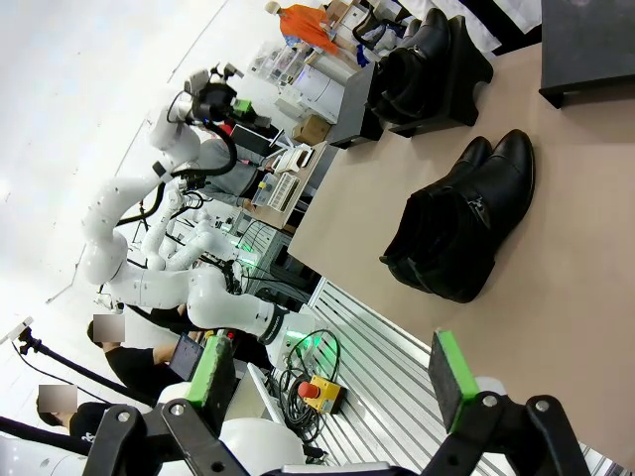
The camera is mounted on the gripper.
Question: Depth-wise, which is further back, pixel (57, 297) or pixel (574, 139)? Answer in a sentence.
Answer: Pixel (57, 297) is more distant.

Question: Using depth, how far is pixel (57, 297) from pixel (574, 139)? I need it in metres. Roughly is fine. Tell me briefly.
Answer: About 5.76 meters, straight-line.

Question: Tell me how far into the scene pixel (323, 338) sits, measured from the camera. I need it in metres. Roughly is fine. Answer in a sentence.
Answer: Pixel (323, 338) sits about 1.02 meters away.

